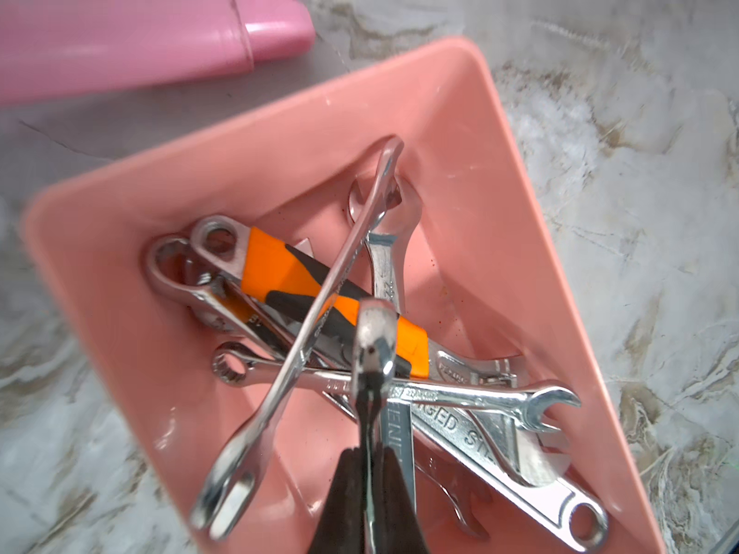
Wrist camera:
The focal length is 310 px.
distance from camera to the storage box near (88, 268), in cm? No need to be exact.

Close to 10 cm.

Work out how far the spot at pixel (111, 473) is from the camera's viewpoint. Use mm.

Maybe 156 mm.

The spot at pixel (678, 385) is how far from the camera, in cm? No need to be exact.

Its depth is about 25 cm.

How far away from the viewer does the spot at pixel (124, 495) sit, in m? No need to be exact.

It's 0.16 m away.

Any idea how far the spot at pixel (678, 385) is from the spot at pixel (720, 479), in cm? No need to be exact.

Roughly 10 cm.

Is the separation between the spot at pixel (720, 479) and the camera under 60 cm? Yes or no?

yes

